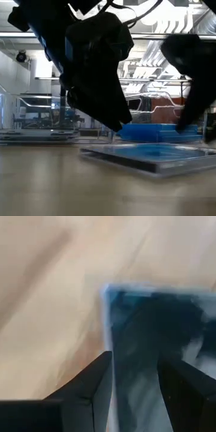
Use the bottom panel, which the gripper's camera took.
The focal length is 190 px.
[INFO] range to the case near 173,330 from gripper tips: 2.2 inches
